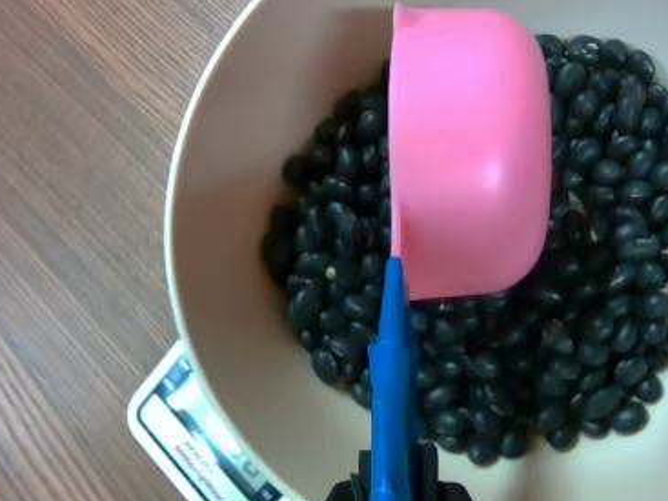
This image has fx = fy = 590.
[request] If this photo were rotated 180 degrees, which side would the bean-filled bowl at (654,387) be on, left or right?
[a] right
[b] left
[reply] b
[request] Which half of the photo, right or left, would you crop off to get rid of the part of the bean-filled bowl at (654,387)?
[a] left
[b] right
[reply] b
